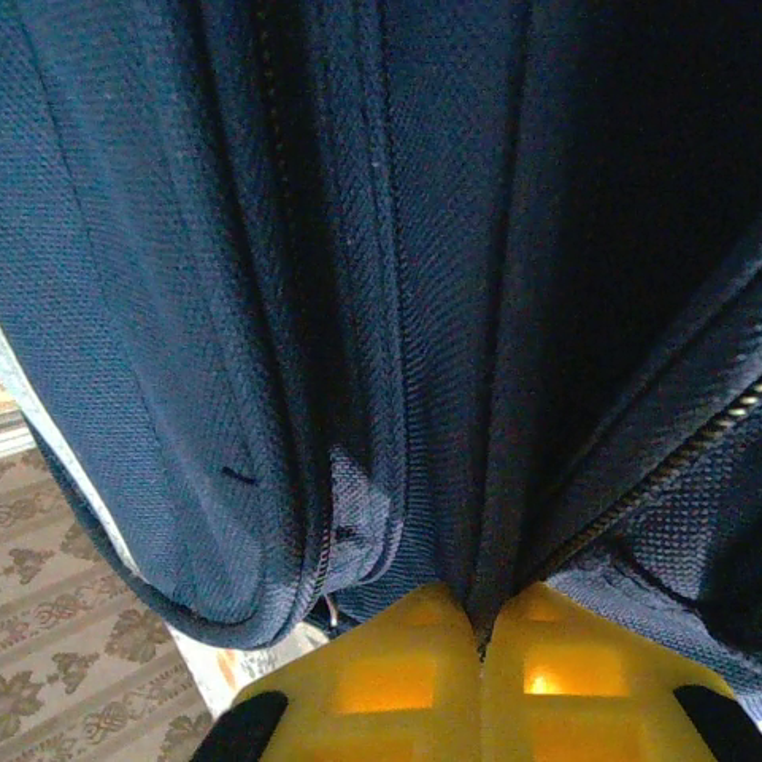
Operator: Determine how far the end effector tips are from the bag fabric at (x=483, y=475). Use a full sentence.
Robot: The bag fabric at (x=483, y=475) lies roughly 27 mm from the fingertips.
